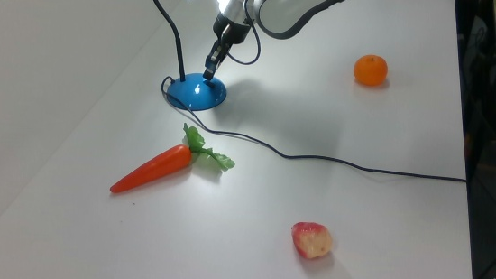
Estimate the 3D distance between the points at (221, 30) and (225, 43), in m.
0.031
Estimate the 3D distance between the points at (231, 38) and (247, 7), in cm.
8.2
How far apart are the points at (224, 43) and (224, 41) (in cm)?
0.4
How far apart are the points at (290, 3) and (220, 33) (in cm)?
22.2
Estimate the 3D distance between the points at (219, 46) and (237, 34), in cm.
4.8
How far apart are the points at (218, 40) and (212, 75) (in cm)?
11.3
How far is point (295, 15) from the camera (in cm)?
94.9
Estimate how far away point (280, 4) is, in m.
0.947
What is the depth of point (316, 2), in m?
0.933
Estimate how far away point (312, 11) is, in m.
0.943
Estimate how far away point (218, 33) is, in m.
1.134
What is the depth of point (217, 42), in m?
1.143
